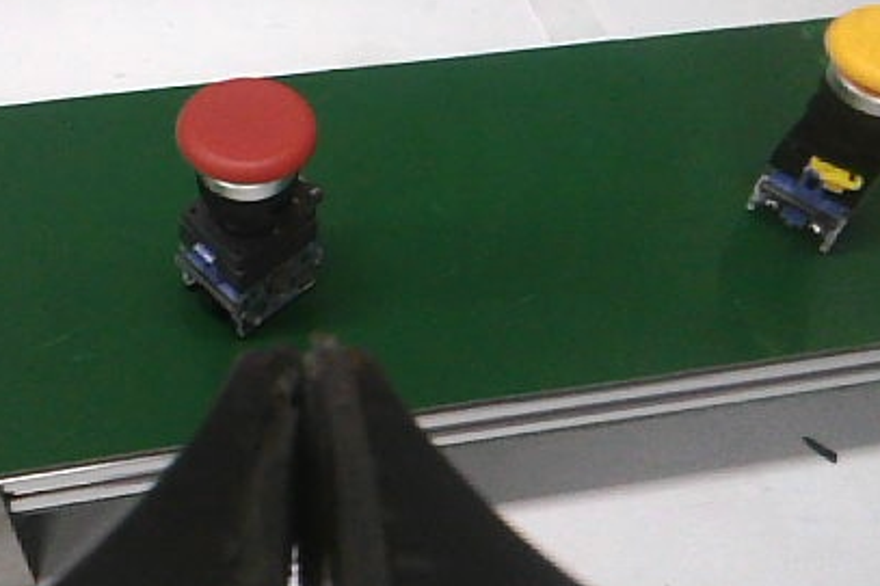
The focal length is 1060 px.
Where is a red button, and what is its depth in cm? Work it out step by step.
Pixel: (247, 132)
Edges: (176, 130), (316, 130)
Apparent size = 316 - 176 = 140 px
Real size ~ 3.8 cm
Distance = focal length * real size / apparent size = 1060 * 3.8 / 140 = 28.8 cm
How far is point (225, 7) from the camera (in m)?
0.54
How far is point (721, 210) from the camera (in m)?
0.36
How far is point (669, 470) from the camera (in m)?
0.38
